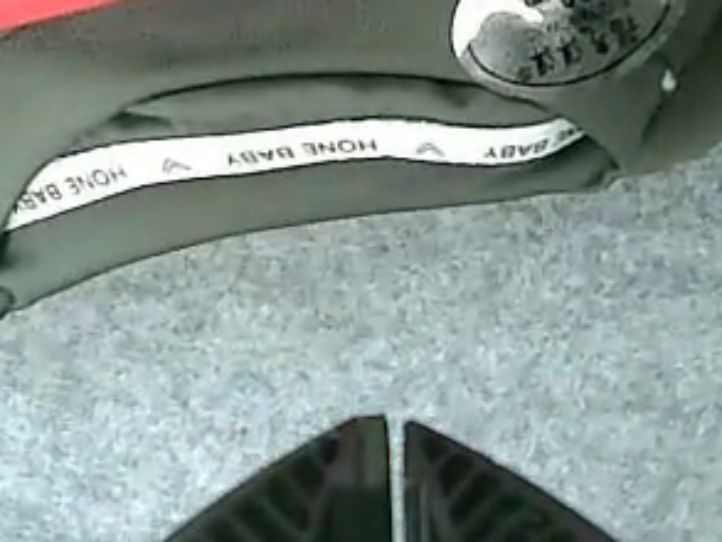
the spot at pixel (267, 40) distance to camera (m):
0.181
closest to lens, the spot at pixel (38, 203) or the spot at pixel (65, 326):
spot at pixel (38, 203)
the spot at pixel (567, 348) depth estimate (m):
0.225
